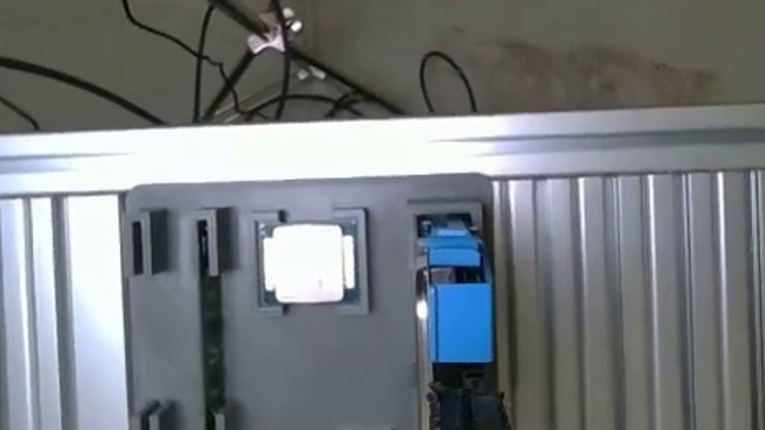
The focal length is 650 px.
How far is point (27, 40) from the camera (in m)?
1.23
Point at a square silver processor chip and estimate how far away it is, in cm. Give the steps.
Location: (307, 259)
Edges: (262, 264), (355, 264)
Size in pixels = 355 - 262 = 93 px
Physical size ~ 5.0 cm
Depth = focal length * physical size / size in pixels = 650 * 5.0 / 93 = 34.9 cm
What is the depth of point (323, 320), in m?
0.37
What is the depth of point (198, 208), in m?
0.37
